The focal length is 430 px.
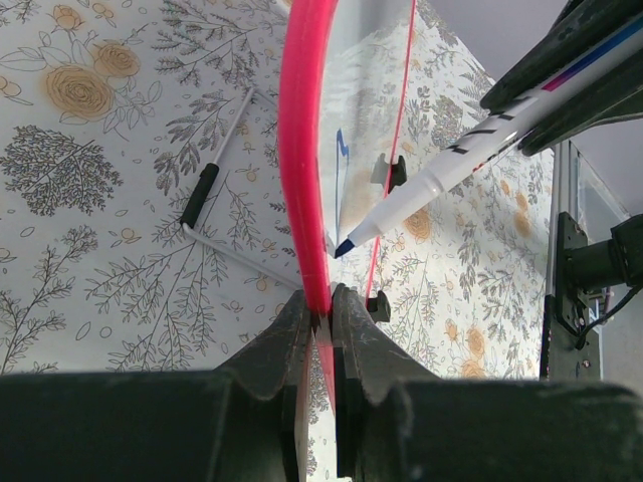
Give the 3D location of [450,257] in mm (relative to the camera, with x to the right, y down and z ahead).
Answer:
(140, 18, 463)

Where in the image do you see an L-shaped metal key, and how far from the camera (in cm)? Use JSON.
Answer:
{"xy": [200, 196], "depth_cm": 30.9}

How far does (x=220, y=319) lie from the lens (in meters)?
0.291

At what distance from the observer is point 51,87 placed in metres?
0.276

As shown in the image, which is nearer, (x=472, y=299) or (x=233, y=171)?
(x=233, y=171)

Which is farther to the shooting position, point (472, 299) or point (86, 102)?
point (472, 299)

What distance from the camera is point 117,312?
0.255 m

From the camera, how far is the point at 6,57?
26.6 centimetres

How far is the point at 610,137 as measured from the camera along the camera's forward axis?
0.772m

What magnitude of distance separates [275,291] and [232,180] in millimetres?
91

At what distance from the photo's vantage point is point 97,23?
0.309 meters

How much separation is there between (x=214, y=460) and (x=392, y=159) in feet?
1.445

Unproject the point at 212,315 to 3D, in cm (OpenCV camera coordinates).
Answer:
(-7.2, 5.0, 28.9)

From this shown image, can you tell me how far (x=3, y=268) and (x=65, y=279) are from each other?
29 millimetres

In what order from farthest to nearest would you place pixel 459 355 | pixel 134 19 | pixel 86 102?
pixel 459 355
pixel 134 19
pixel 86 102

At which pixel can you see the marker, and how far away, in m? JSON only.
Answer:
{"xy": [448, 165], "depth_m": 0.116}

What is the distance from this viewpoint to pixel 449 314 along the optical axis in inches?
17.02

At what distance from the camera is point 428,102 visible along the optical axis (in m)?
0.540

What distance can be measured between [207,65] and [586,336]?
58.3 cm
